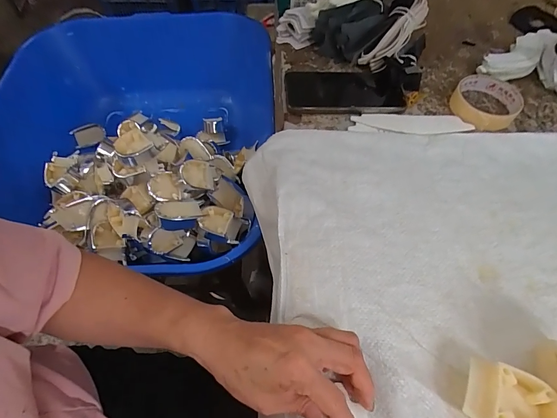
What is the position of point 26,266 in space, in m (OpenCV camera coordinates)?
(-0.191, 0.043, 0.245)

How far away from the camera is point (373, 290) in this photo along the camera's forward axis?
1.032ft

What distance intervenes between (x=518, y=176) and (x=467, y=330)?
0.215 metres

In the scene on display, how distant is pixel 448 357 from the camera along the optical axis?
0.953 ft

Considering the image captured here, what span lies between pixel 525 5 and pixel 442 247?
57.4 cm

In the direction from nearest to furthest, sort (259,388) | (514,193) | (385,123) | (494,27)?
(259,388) → (514,193) → (385,123) → (494,27)

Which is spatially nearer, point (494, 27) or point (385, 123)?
point (385, 123)

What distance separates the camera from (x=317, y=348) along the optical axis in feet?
0.805

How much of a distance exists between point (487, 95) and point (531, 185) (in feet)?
0.534

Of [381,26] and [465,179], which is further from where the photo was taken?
[381,26]

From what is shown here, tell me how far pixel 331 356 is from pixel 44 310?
0.753 ft

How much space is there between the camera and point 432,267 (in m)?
0.338

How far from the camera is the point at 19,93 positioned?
656mm

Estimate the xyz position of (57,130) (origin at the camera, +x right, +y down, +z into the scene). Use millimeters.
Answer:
(-480, -170, 707)

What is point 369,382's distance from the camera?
24.4cm

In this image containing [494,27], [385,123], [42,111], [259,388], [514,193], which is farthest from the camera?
[42,111]

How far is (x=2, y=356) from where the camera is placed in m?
0.204

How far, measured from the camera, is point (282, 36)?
0.548m

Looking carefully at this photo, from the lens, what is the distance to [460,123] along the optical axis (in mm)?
448

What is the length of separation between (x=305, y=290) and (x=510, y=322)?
0.639 ft

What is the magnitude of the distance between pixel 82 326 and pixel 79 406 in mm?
76

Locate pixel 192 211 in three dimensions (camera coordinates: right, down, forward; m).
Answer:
(-0.127, 0.004, 0.478)

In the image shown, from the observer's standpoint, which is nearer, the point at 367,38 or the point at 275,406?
the point at 275,406
